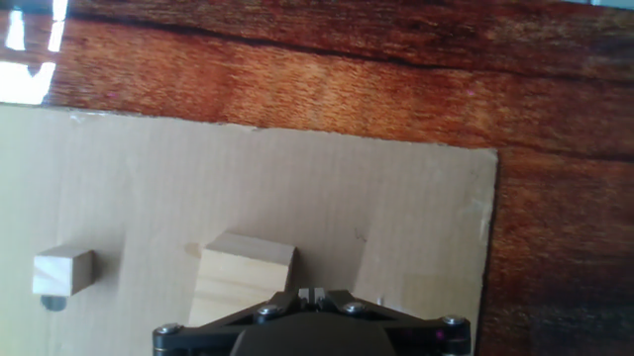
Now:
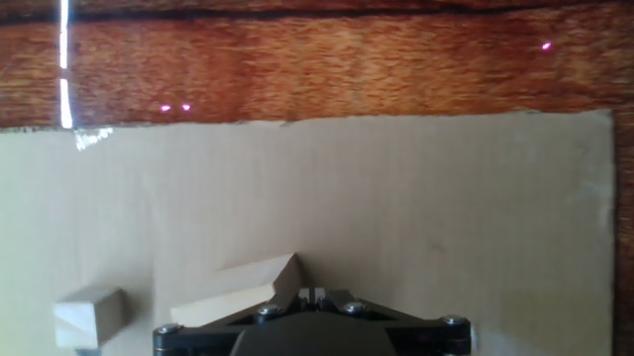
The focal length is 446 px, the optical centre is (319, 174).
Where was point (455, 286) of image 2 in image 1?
[374, 270]
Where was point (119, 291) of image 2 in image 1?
[91, 252]
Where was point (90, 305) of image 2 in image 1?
[69, 259]
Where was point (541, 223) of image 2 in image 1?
[441, 228]
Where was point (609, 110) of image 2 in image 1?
[496, 149]
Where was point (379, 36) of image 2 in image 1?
[339, 72]
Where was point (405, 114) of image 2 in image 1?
[351, 134]
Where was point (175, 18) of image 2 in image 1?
[175, 31]
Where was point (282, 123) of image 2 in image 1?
[254, 128]
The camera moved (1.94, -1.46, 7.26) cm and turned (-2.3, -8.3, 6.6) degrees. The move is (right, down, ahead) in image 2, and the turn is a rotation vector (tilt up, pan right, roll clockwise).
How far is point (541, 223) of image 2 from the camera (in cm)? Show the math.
Match in image 1: (441, 228)
Lens distortion: small
Without the rotation = (441, 228) rotated by (2.3, 8.3, -6.6) degrees = (518, 193)
Disparity in y = 193 − 223 = -30 px
Pixels from centre = 193 − 174 = 19 px
Depth = (focal length × move down − pixels from centre × move ahead) ÷ disparity = (446 × (-1.46) − 19 × 7.26) ÷ (-30) = (-651.16 − 137.94) ÷ (-30) = -789.1 ÷ (-30) = 26.3 cm
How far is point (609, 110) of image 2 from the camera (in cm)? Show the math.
Match in image 1: (496, 149)
Lens distortion: small
Without the rotation = (496, 149) rotated by (2.3, 8.3, -6.6) degrees = (571, 103)
Disparity in x = 571 − 609 = -38 px
Pixels from centre = 571 − 319 = 252 px
Depth = (focal length × move right − pixels from centre × move ahead) ÷ disparity = (446 × 1.94 − 252 × 7.26) ÷ (-38) = (865.24 − 1829.52) ÷ (-38) = -964.28 ÷ (-38) = 25.4 cm
